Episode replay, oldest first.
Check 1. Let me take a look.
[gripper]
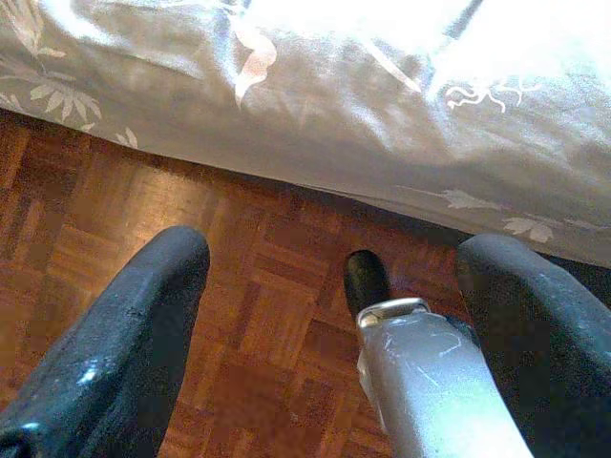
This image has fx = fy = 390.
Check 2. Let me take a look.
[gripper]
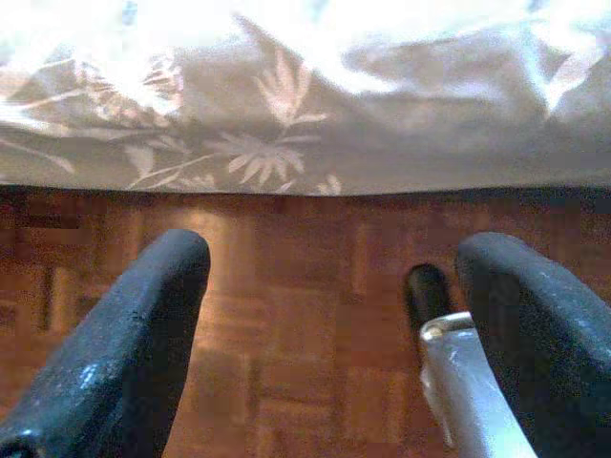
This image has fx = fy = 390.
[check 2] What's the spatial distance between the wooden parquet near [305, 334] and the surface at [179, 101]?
About 49.3 cm apart.
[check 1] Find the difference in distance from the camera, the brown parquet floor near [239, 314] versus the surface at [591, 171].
It's 45.6 cm farther away.
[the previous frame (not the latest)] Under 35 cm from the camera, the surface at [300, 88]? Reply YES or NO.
YES
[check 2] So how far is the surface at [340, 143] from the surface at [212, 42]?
Roughly 12.2 cm.
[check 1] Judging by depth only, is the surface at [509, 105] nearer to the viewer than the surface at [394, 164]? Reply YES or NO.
YES
